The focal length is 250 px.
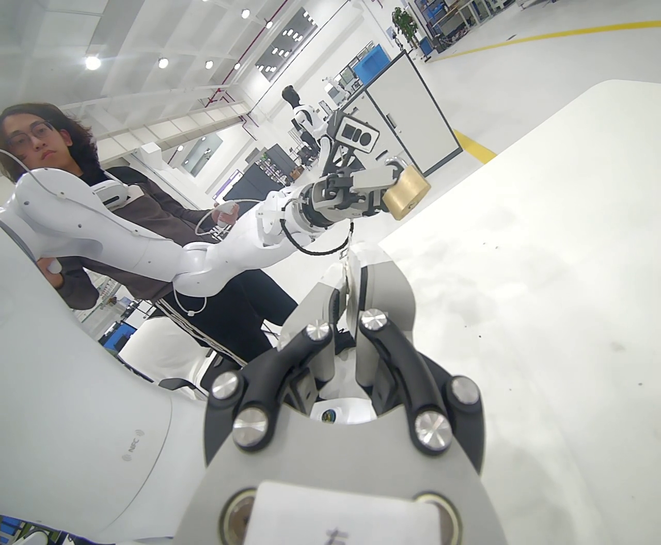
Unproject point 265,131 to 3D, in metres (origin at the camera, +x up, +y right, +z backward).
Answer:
(2.913, -1.552, -5.592)

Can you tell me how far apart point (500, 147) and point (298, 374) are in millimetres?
2014

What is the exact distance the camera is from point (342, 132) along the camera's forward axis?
1.059ft

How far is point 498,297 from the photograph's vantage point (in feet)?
1.002

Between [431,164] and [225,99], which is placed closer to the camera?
[431,164]

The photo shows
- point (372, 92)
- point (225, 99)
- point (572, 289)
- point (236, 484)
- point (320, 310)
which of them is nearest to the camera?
point (236, 484)

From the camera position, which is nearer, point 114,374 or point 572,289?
point 572,289

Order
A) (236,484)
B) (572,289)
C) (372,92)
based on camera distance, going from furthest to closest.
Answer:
(372,92) → (572,289) → (236,484)

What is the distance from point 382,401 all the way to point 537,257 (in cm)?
32.5

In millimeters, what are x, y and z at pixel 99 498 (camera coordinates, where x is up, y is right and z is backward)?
(-292, -285, -252)

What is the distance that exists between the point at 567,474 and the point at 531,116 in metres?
2.100

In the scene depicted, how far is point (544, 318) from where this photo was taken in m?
0.252

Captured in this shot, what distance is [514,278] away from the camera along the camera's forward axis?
0.304 metres

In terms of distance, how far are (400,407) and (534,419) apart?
0.238 metres

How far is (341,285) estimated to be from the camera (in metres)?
0.104

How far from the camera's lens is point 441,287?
0.380 meters

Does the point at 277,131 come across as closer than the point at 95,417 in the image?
No

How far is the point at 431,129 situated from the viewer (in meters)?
1.816

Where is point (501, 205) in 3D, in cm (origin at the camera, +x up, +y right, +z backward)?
(8.7, 27.2, -39.7)

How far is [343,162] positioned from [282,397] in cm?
34.4

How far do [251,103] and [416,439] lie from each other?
6.952 meters

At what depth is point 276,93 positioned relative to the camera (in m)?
5.401

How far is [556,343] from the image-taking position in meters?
0.230
